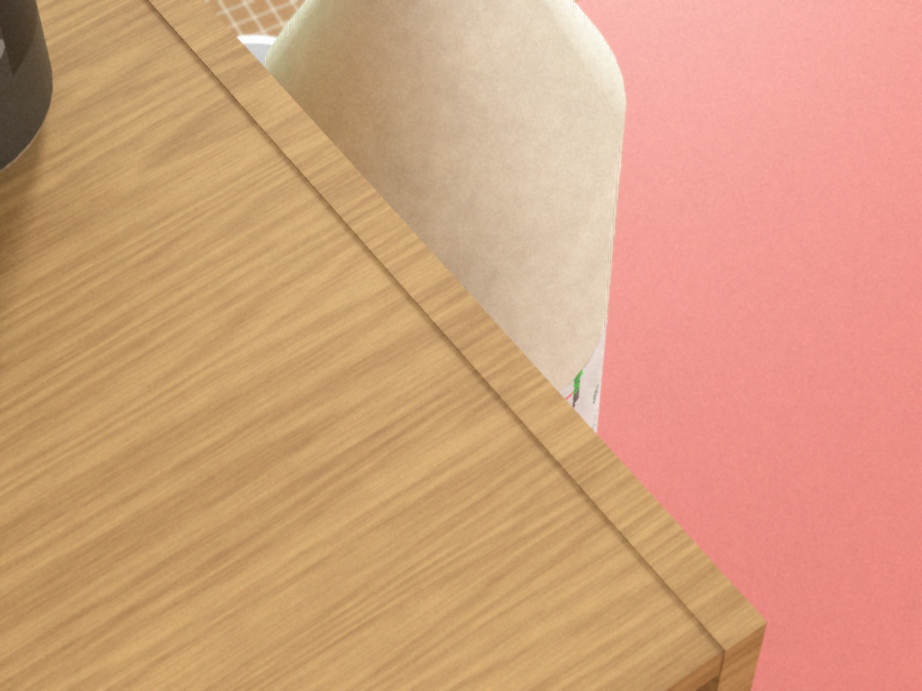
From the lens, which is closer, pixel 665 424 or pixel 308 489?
pixel 308 489

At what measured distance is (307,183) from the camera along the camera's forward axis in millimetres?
420

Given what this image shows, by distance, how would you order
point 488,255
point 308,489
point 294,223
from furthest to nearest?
point 488,255 > point 294,223 > point 308,489

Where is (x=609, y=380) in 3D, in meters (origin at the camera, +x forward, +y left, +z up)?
(0.762, -0.051, -0.012)

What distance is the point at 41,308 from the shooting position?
404mm

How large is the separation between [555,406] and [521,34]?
12.5 centimetres

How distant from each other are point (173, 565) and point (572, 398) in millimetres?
225

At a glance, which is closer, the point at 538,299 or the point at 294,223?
the point at 294,223

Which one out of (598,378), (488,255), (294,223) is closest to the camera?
(294,223)

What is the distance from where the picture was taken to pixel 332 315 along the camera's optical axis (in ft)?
1.322

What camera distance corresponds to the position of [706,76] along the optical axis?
83.9 centimetres

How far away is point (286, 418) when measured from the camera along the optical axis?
0.391 m

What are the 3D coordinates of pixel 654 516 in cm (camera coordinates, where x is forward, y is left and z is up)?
(37.9, -3.3, -2.9)

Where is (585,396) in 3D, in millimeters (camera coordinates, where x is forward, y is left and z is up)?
(593, -33, -14)

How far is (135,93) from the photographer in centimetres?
43.3

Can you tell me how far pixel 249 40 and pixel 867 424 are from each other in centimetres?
24.2

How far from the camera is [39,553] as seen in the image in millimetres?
376

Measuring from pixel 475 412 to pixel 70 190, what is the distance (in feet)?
0.296

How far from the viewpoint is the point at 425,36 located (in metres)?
0.481

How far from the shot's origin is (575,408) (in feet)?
1.938

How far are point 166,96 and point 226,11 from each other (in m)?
1.455

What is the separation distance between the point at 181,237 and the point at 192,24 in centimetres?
5.2

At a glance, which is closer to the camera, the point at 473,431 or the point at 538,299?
the point at 473,431
